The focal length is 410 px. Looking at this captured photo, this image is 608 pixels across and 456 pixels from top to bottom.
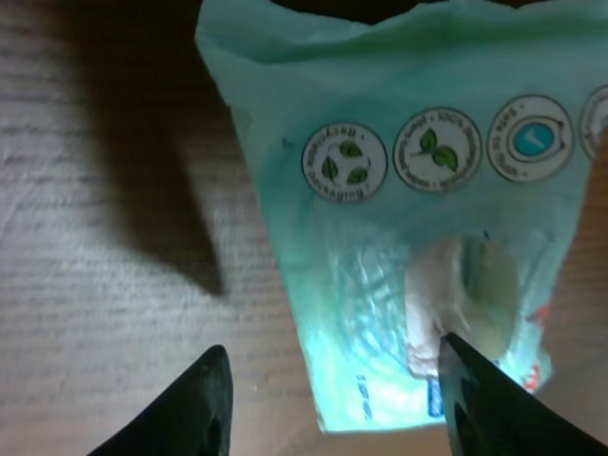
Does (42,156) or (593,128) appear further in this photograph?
(593,128)

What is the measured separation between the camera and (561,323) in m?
0.155

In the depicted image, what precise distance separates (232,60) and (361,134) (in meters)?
0.030

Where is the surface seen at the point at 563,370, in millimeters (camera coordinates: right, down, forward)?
(114, 63, 174)

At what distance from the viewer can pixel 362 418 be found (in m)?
0.123

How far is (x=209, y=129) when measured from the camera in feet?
0.277

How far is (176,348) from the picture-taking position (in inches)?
4.35

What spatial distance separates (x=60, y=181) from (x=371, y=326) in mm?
78

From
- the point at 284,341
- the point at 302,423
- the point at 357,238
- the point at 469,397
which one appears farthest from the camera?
the point at 302,423

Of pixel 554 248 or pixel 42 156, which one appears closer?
pixel 42 156

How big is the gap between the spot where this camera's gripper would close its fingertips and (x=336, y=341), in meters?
0.018

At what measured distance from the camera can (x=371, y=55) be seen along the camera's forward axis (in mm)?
81

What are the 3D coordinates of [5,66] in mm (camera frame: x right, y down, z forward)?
(-50, -27, 70)

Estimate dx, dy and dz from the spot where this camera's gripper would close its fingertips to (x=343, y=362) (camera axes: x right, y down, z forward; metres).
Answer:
(0.007, 0.003, 0.019)

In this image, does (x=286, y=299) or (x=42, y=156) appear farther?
(x=286, y=299)

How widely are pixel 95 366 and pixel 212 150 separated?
0.211ft

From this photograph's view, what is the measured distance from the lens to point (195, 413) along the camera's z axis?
0.225 ft

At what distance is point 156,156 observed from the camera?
0.084m

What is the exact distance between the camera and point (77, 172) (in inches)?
3.22

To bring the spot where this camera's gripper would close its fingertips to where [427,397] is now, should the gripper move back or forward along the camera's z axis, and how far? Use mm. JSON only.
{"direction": "forward", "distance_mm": 22}

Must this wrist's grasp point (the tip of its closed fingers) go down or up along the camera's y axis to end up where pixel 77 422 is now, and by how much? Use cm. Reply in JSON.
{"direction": "down", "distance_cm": 1.8}

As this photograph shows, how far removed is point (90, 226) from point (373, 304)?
68 mm

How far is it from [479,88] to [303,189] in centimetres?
4.4

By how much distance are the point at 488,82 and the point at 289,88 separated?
1.69 inches

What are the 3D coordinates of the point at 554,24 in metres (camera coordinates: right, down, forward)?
(0.054, -0.044, 0.085)

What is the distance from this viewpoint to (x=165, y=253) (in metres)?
0.096

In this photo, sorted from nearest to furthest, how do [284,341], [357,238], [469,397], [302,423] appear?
[469,397], [357,238], [284,341], [302,423]
